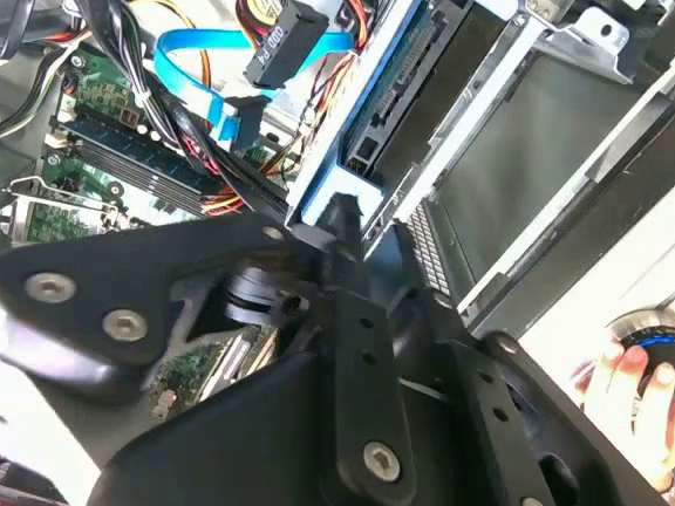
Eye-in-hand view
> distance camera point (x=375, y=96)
16.6 centimeters
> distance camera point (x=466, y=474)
7.5 centimeters
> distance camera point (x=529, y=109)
25.2 centimeters
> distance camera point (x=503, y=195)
24.2 centimeters
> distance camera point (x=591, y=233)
15.9 centimeters
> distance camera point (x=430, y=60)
15.3 centimeters
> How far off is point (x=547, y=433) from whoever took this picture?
10.0 centimeters
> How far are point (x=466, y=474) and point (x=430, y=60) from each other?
12.7 centimeters
